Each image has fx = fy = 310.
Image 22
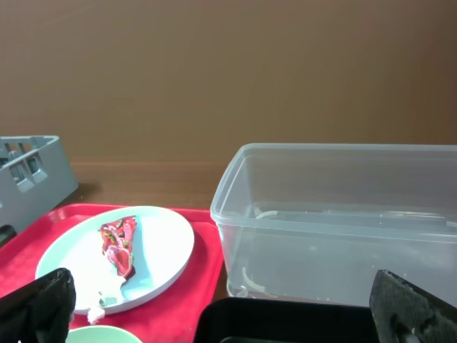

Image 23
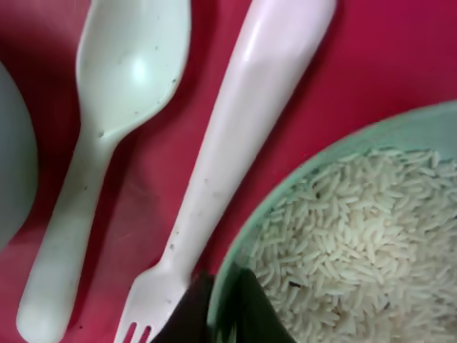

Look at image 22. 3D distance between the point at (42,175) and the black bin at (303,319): 445 mm
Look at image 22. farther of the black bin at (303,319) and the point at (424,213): the point at (424,213)
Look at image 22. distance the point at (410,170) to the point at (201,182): 322 mm
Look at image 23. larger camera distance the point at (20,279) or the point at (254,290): the point at (20,279)
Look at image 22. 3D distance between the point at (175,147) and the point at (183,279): 359 mm
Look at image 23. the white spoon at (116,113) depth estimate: 96 mm
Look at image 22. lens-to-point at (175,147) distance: 652 mm
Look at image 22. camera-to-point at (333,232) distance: 250 mm
